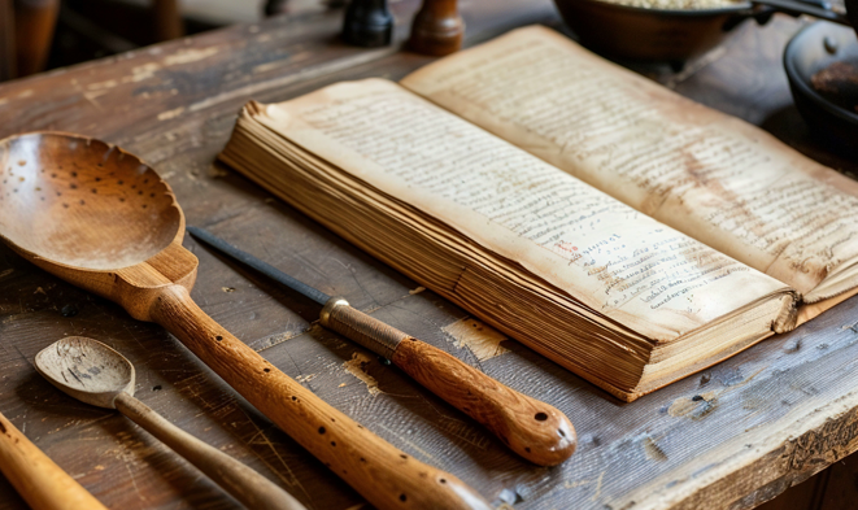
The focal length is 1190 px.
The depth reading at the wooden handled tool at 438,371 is 494 millimetres.
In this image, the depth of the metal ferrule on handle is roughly 517 millimetres.
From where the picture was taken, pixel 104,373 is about 485 millimetres away.
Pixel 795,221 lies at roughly 600 millimetres from the camera.
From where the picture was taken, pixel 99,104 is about 687 millimetres away.
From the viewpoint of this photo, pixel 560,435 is 467 millimetres away.
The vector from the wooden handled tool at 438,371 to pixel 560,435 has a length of 59 millimetres.
